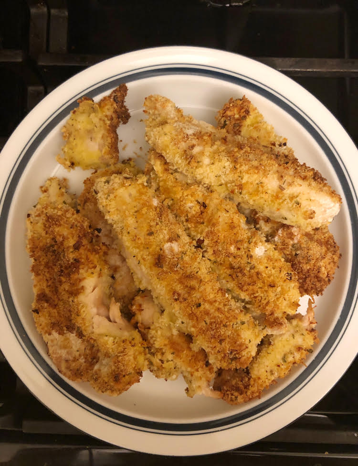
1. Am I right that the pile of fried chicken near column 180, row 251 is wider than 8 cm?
Yes
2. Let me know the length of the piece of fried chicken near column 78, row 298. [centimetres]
14.4 cm
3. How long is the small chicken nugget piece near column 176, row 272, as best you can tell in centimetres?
14.9 cm
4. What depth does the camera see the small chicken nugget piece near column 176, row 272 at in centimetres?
30.5 cm
